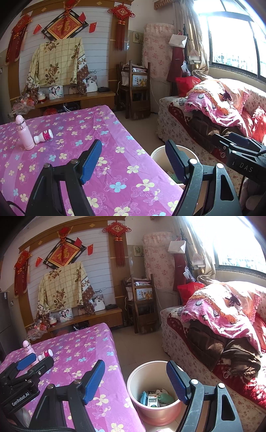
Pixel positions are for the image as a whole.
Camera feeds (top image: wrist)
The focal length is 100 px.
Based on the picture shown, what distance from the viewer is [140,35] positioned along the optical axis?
1653 millimetres

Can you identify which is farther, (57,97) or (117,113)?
(117,113)

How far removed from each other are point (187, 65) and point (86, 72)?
1.50m

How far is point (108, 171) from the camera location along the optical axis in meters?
0.28

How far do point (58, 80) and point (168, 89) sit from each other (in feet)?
6.04

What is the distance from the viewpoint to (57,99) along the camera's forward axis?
3.918 ft

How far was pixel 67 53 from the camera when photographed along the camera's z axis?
1.10 meters

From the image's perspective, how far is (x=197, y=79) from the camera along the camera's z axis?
3.007 ft

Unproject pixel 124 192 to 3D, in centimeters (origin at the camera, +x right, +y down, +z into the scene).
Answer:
(-2.3, 21.2, 21.6)

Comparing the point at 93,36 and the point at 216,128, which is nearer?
the point at 216,128

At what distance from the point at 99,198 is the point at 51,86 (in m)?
1.67

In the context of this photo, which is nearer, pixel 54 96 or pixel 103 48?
pixel 54 96

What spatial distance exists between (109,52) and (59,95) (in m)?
1.12

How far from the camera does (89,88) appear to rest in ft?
5.17

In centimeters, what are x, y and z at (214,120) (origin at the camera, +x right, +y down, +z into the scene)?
(57.2, 4.3, 54.6)

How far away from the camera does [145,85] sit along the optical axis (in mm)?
1606

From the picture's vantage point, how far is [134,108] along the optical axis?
153.1 centimetres
